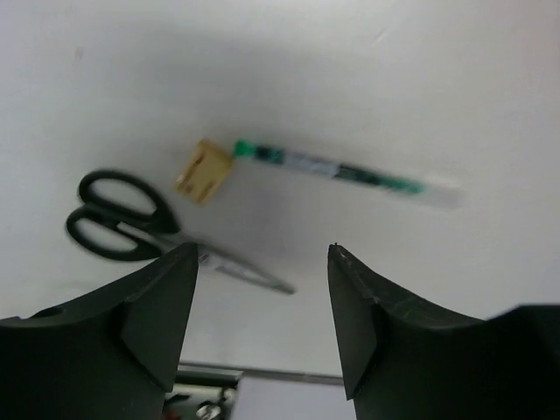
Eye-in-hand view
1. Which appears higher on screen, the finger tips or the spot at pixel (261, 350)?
the finger tips
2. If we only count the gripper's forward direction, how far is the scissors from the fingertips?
roughly 48 millimeters
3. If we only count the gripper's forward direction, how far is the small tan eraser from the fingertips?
roughly 58 millimeters
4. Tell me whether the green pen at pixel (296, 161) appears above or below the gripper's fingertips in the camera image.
above
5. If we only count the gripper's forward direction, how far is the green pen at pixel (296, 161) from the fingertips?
roughly 64 millimeters
